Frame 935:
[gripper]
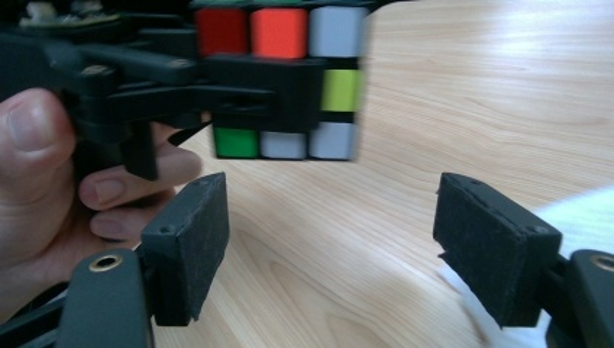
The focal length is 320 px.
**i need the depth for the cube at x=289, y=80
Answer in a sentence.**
From the look of it, the cube at x=289, y=80 is 0.077 m from the camera.

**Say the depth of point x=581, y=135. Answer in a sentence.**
Relative to the camera, point x=581, y=135 sits at a depth of 0.215 m.

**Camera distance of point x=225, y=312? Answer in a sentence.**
From the viewpoint of this photo, point x=225, y=312 is 0.207 m away.

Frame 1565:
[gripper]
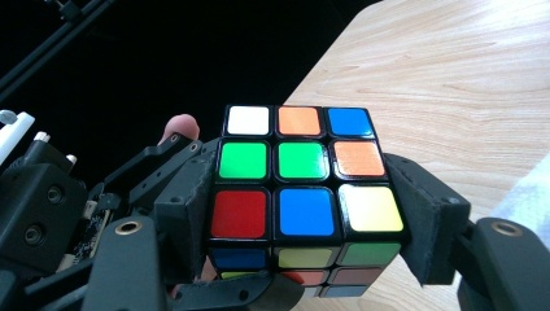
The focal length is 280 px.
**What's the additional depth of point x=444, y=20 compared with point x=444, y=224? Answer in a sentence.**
Point x=444, y=20 sits deeper in the scene than point x=444, y=224, by 0.300 m.

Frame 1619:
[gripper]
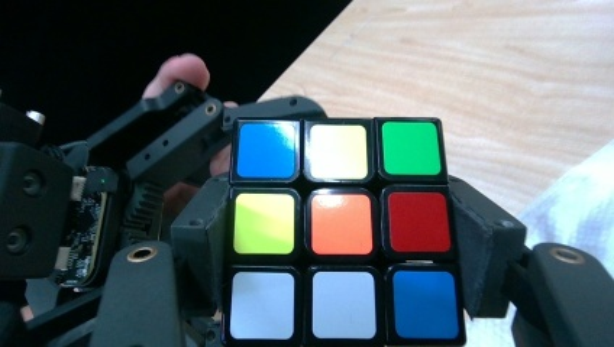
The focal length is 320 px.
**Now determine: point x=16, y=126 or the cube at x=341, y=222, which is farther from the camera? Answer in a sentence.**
Between point x=16, y=126 and the cube at x=341, y=222, the greater distance from the camera belongs to point x=16, y=126.

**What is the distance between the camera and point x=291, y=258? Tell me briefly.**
Point x=291, y=258 is at a depth of 0.079 m.

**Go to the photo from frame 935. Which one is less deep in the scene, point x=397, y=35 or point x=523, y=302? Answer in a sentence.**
Between point x=397, y=35 and point x=523, y=302, the one closer to the camera is point x=523, y=302.

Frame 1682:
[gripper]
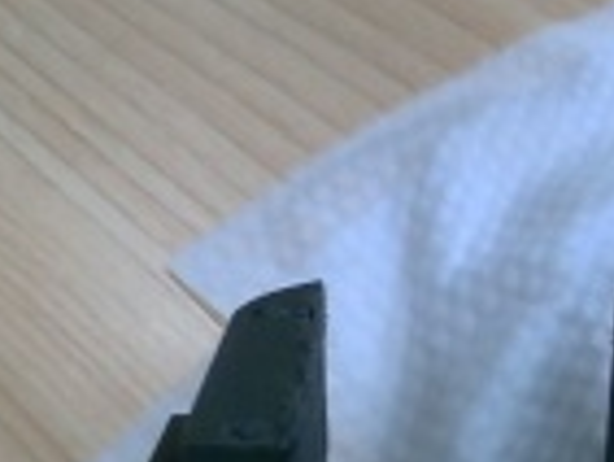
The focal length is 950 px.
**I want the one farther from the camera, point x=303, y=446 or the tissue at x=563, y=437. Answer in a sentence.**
Measured from the camera, the farther of point x=303, y=446 and the tissue at x=563, y=437 is the tissue at x=563, y=437.

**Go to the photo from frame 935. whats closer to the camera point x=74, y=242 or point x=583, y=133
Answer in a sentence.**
Between point x=74, y=242 and point x=583, y=133, the lens is nearest to point x=74, y=242.

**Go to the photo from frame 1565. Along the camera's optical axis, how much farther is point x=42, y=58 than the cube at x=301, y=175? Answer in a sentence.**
With the cube at x=301, y=175 set to zero depth, point x=42, y=58 sits at 0.716 m.

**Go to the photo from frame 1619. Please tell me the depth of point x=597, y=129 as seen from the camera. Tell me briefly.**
Point x=597, y=129 lies at roughly 0.192 m from the camera.

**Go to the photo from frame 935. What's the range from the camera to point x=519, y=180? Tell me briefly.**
The distance from the camera to point x=519, y=180 is 0.205 m.

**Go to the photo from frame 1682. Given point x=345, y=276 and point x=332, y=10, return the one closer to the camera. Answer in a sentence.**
Checking point x=345, y=276 against point x=332, y=10, the one with less depth is point x=345, y=276.

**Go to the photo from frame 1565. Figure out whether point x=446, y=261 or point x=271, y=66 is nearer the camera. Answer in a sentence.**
Of the two, point x=271, y=66 and point x=446, y=261, the one nearest the camera is point x=446, y=261.

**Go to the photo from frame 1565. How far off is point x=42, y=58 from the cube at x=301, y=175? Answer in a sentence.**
The vector from the cube at x=301, y=175 to point x=42, y=58 has a length of 1.021 m.

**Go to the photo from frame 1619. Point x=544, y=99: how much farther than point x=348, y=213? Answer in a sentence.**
The distance from the camera to point x=544, y=99 exceeds that to point x=348, y=213 by 0.139 m.

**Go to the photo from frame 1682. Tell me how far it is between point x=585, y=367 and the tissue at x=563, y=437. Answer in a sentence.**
The segment joining point x=585, y=367 and the tissue at x=563, y=437 has a length of 0.013 m.

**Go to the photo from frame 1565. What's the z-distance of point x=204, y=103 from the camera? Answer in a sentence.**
From where the picture was taken, point x=204, y=103 is about 1.041 m away.

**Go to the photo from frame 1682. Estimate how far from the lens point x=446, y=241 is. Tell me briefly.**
The photo places point x=446, y=241 at a depth of 0.133 m.

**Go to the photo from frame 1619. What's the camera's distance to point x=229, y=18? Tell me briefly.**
The depth of point x=229, y=18 is 0.952 m.

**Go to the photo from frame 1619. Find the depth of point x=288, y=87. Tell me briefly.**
The scene depth at point x=288, y=87 is 0.439 m.

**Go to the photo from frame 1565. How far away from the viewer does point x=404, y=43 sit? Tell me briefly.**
The photo places point x=404, y=43 at a depth of 0.390 m.

